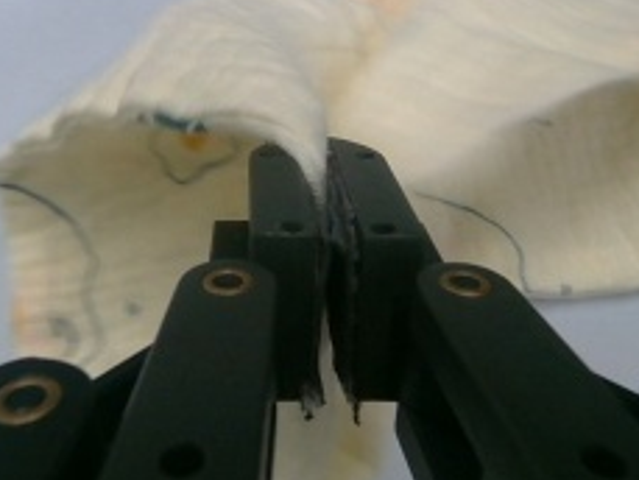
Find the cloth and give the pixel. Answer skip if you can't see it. x=514, y=107
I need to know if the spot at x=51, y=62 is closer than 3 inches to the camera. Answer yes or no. No.
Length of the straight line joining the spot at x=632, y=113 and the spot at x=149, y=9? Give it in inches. 6.3 inches.
